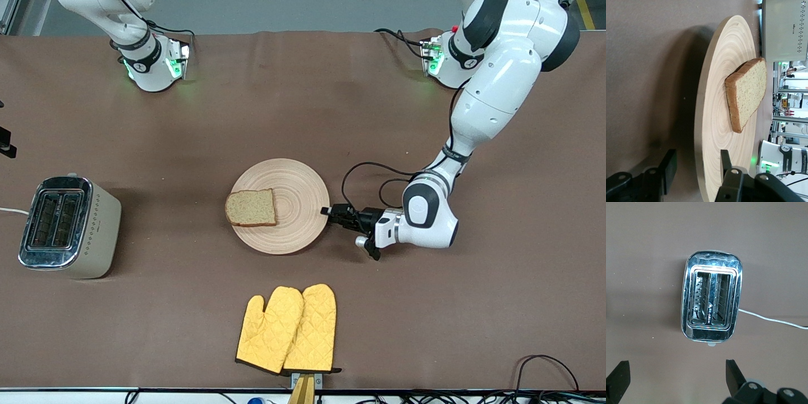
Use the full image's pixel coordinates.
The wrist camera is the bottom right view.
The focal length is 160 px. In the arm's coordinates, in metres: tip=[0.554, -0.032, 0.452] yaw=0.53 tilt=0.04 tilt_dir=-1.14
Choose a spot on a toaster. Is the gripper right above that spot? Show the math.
Toaster: pixel (712, 301)
Going straight down, the gripper lands at: (683, 309)
Error right in the image ~ 0.076 m
Error up in the image ~ 0.021 m
Image right, in the arm's axes = (cos(yaw), sin(yaw)) = (cos(0.53), sin(0.53)) = (0.863, 0.506)
Image up, in the arm's axes = (-sin(yaw), cos(yaw)) = (-0.506, 0.863)
Move = error right * image right + error up * image up = 0.076 * (0.863, 0.506) + 0.021 * (-0.506, 0.863) = (0.055, 0.057) m
Target = tip + move = (0.554, -0.032) + (0.055, 0.057) = (0.609, 0.025) m
Length of the move = sqrt(0.055**2 + 0.057**2) = 0.079 m
Lined up (within 0.02 m)? 0.079 >= 0.02, so no
